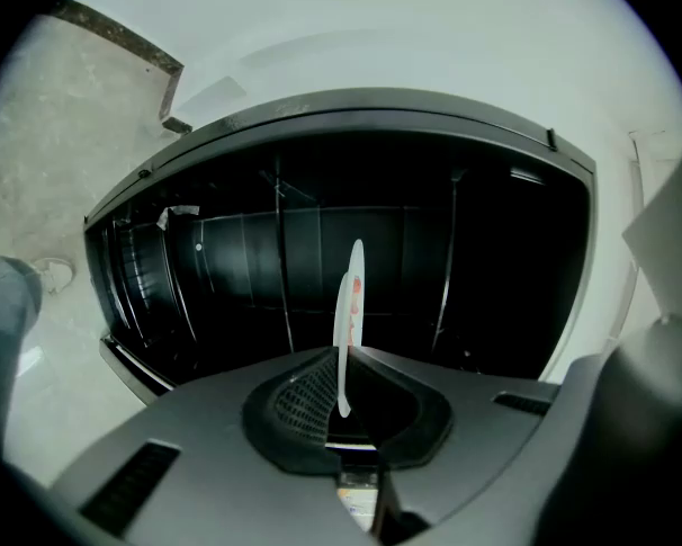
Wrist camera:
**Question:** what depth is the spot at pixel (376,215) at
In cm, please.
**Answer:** 38.3

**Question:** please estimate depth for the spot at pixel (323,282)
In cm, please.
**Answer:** 44.5

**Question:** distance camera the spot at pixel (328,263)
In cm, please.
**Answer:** 43.0

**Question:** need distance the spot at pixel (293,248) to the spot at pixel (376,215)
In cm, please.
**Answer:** 22.4

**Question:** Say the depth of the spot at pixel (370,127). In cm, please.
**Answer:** 9.0

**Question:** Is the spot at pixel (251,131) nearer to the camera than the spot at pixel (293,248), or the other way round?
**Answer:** spot at pixel (251,131)

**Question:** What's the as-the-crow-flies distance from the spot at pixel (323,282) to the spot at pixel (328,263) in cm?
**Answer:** 5.1

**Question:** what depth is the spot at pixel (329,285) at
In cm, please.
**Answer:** 44.6

